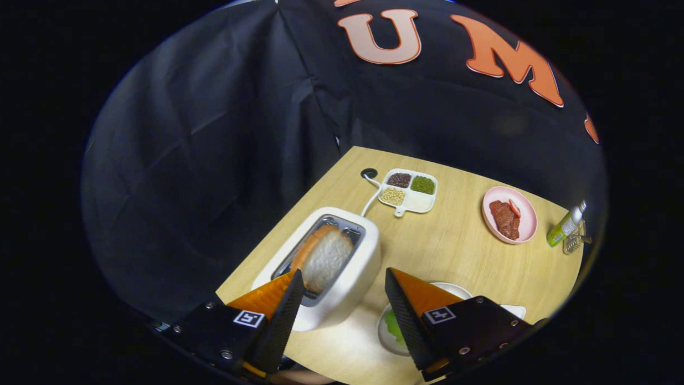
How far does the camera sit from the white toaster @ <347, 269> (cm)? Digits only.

21.4

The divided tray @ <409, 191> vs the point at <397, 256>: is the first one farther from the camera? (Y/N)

Y

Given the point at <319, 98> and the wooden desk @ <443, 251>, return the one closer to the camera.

wooden desk @ <443, 251>

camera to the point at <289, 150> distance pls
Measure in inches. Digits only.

35.2

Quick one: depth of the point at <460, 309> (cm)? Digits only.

5.7

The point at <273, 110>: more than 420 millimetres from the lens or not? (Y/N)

Y

